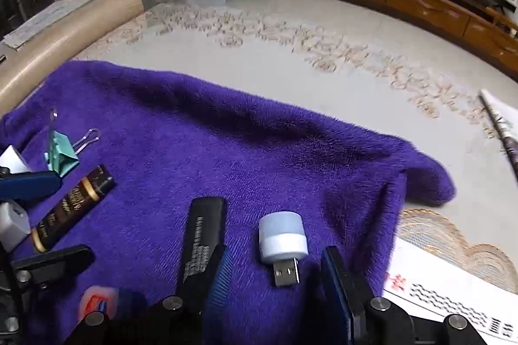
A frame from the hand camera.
The breadth of the white charger at (282, 233) is about 2.2 cm.
Looking through the camera, the white charger at (282, 233) is about 12.2 cm away.
At full length, the white charger at (282, 233) measures close to 3.6 cm.
